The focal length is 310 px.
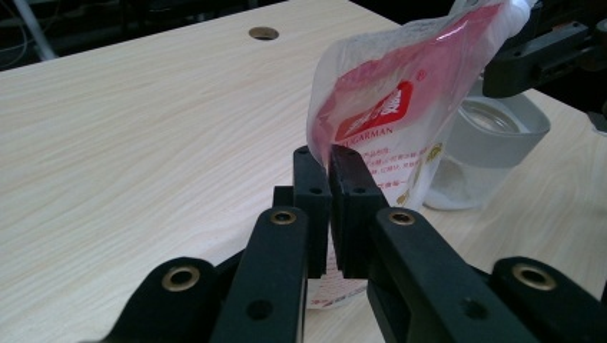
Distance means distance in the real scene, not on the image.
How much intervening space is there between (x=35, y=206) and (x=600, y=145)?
2.079ft

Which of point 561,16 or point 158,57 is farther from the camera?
point 158,57

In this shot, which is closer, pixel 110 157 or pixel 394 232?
pixel 394 232

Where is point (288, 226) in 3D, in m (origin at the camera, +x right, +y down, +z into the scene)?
(-0.003, 0.013, 0.072)

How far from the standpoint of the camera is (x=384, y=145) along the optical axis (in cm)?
12.7

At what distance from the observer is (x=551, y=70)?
0.148 meters

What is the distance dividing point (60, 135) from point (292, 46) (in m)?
0.328

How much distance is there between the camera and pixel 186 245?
249 millimetres

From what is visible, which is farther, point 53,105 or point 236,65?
point 236,65

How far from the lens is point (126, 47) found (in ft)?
1.398

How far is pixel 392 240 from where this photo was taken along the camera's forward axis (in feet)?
0.222

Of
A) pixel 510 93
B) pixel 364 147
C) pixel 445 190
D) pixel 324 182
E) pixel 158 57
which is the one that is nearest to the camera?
pixel 324 182

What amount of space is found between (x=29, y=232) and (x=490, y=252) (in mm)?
384

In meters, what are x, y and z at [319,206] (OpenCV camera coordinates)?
(0.004, 0.009, 0.084)

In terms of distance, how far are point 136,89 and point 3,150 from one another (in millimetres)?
140

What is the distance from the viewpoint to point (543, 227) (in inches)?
11.94

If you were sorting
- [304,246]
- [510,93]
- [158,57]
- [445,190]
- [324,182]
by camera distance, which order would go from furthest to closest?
1. [158,57]
2. [445,190]
3. [510,93]
4. [324,182]
5. [304,246]

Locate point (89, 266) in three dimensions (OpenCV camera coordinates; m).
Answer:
(-0.158, 0.070, 0.228)

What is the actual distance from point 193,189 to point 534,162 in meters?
0.386

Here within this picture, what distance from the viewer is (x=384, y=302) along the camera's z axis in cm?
7.4

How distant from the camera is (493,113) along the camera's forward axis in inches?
10.73

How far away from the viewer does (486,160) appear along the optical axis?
0.817 ft

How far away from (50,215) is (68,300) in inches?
3.14
